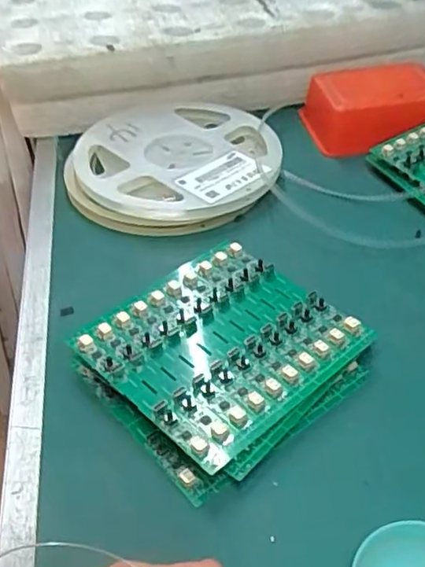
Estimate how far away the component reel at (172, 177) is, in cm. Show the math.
Endpoints: (63, 181), (282, 158)
True span ~ 19.0 cm
Span in pixels = sqrt((282 - 63)**2 + (181 - 158)**2) = 220 px
Focal length ~ 610 px
Depth = focal length * true span / span in pixels = 610 * 19.0 / 220 = 52.7 cm
